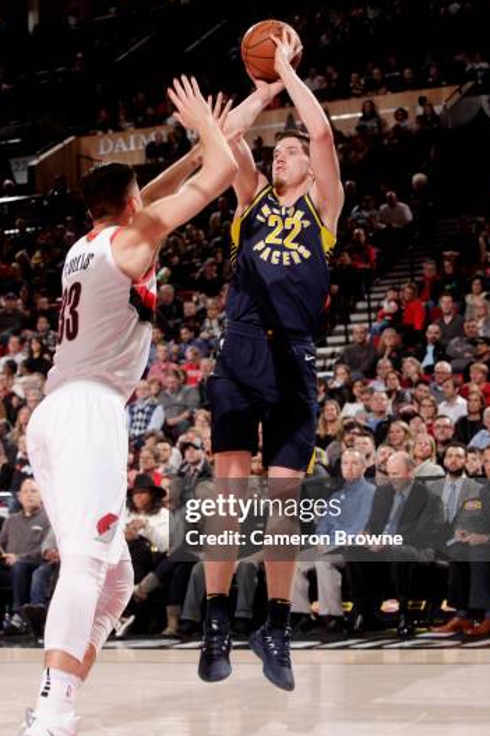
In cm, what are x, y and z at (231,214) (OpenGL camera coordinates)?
(-21, 231, -1948)

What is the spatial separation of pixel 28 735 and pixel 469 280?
11344mm

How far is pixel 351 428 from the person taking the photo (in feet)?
36.9

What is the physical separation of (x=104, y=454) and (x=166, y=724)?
2.06 meters

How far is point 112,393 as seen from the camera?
15.5ft

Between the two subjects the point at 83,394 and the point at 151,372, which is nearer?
the point at 83,394

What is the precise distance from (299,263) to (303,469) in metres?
0.95

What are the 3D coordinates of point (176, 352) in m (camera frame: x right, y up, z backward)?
(-0.80, 0.18, -15.12)

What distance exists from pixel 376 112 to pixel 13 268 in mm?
6200

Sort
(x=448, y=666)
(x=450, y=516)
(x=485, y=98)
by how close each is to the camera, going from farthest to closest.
(x=485, y=98) > (x=450, y=516) > (x=448, y=666)

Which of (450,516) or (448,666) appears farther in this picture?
(450,516)

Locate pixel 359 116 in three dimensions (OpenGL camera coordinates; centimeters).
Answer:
(190, 417, -2155)

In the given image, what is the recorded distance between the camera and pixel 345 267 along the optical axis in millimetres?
16332

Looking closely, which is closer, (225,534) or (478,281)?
(225,534)

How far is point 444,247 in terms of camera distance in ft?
55.1

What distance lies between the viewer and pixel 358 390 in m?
12.7

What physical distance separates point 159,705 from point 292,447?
1700mm

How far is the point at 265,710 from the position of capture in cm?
638

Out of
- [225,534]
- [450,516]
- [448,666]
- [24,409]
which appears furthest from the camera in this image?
[24,409]

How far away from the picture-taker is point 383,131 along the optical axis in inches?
780

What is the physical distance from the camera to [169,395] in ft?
45.3

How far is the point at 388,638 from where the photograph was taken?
9.57 m

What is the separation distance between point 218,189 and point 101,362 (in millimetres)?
761
